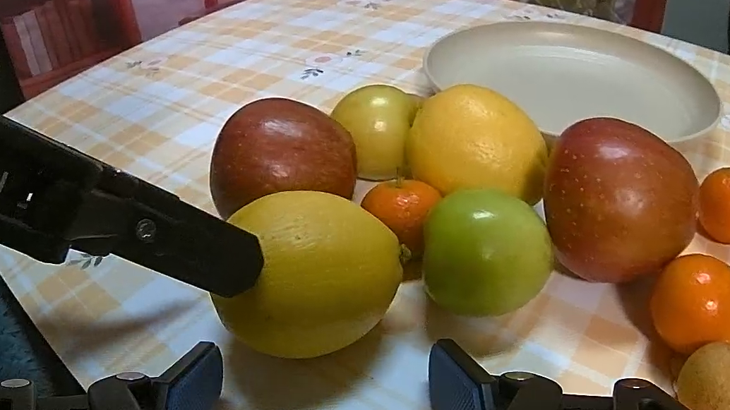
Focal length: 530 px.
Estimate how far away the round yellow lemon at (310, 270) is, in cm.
14.8
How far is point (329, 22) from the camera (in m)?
0.489
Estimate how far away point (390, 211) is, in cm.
20.2
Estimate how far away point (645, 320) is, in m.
0.171
